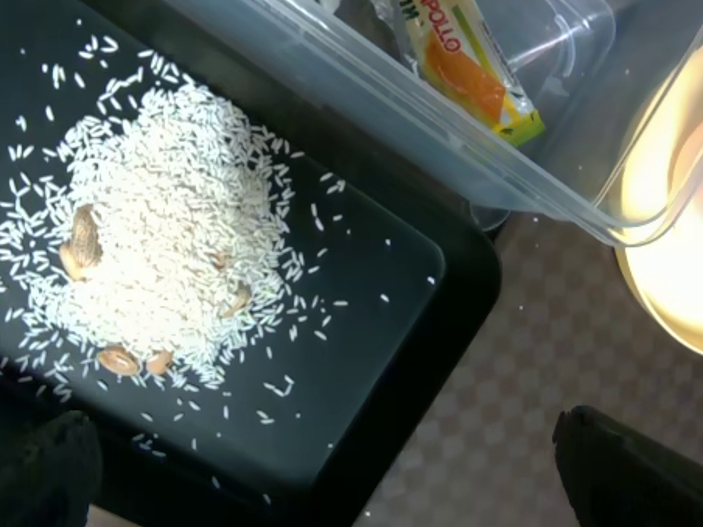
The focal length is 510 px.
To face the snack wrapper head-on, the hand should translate 2.5 inches to the right and 2.1 inches up.
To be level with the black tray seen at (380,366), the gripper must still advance 5.7 inches.
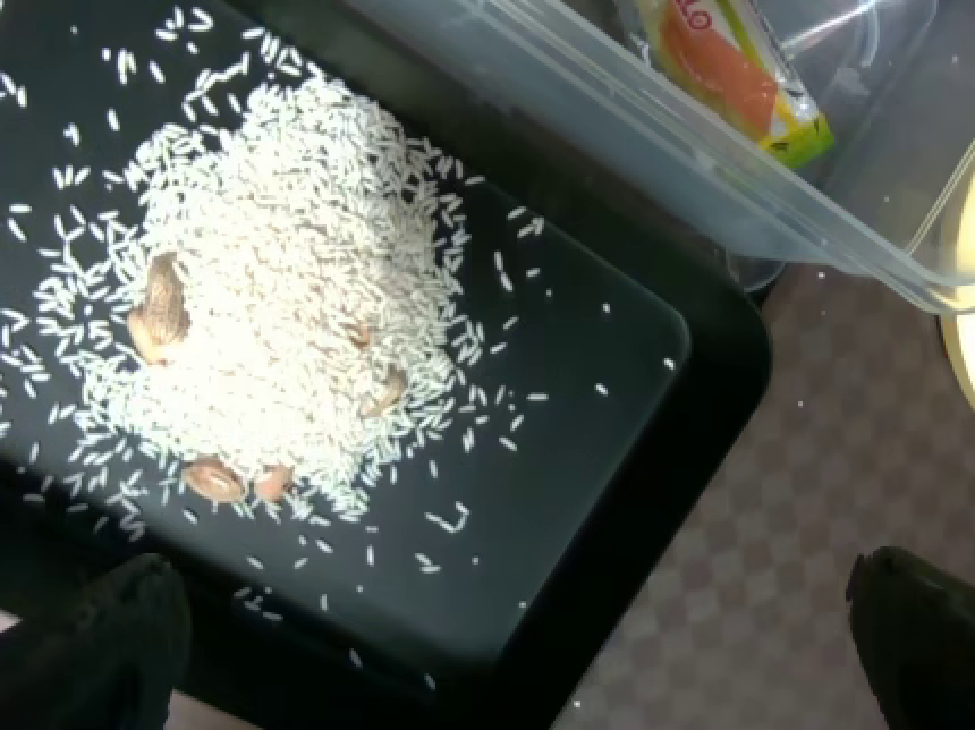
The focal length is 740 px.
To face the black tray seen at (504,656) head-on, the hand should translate 0.1 inches to the left and 5.9 inches down.
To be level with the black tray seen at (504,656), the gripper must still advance 4.6 inches.
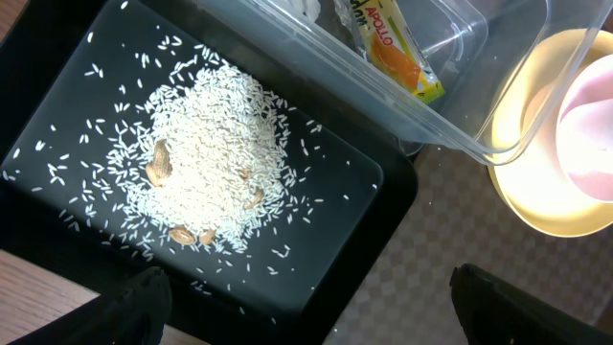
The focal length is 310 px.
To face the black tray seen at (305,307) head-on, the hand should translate 0.1 inches to the left and 5.9 inches down.
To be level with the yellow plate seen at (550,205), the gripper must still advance 7.2 inches.
